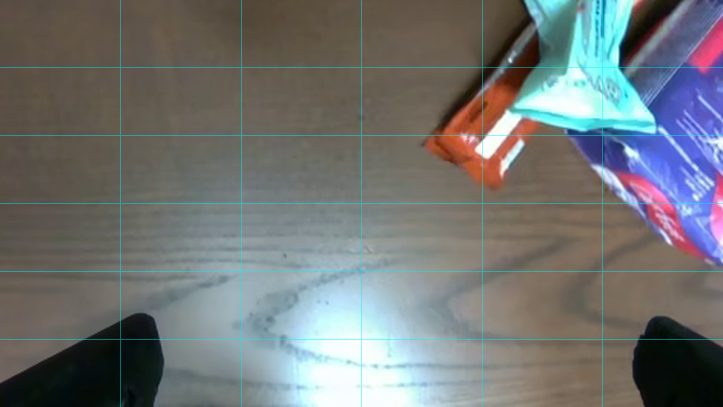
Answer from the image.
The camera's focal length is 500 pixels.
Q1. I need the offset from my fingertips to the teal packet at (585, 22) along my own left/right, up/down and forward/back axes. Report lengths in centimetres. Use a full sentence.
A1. Reaching the teal packet at (585, 22) means the fingers travel 9.7 centimetres to the right, 2.8 centimetres up and 18.9 centimetres forward.

